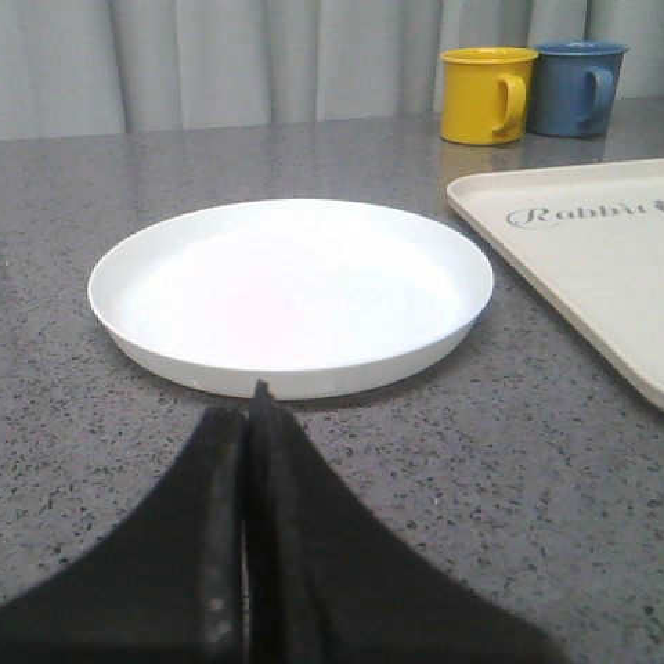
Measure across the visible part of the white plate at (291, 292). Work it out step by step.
True size ≈ 17.1 cm
Edges: (89, 299), (490, 299)
Size in pixels = 490 - 89 = 401 px
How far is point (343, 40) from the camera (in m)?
0.664
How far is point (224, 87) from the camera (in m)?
0.673
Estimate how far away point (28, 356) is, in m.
0.297
